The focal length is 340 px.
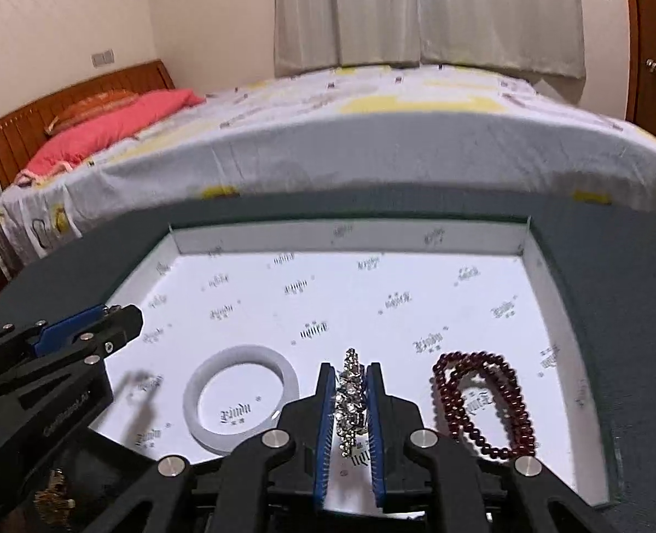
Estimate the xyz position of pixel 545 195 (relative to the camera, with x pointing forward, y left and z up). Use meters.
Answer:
(0.368, -0.282, 0.099)

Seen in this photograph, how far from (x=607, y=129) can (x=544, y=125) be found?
0.394 ft

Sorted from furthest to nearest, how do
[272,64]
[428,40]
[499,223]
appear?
[272,64], [428,40], [499,223]

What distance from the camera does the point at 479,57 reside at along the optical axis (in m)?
1.311

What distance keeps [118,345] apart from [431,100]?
1.753 ft

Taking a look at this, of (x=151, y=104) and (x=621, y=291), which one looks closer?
(x=621, y=291)

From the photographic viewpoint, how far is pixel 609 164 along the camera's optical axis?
33.3 cm

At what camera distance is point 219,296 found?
0.257 meters

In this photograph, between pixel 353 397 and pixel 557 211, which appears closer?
pixel 353 397

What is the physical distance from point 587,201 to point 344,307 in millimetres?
398

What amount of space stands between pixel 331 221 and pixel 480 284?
12.5cm

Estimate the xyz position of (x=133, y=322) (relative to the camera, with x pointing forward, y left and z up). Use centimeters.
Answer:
(16.1, 10.7, -2.8)

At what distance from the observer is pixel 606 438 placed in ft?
0.295

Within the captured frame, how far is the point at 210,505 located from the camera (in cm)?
6.0

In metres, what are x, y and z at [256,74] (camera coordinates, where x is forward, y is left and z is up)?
(1.738, 0.435, 1.144)

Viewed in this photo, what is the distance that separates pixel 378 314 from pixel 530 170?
1.086 feet

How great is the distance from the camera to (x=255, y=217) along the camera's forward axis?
29.0 centimetres

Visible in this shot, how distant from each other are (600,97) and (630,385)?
2011mm

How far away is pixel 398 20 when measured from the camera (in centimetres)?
131.7

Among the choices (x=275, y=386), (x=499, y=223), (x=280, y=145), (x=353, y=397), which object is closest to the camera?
(x=353, y=397)

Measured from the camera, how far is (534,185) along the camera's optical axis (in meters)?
0.383

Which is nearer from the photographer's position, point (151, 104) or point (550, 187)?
point (550, 187)

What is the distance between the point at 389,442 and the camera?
7.6 cm
